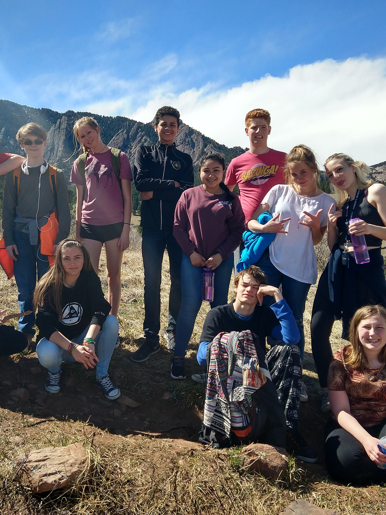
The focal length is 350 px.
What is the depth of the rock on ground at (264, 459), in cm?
230.7
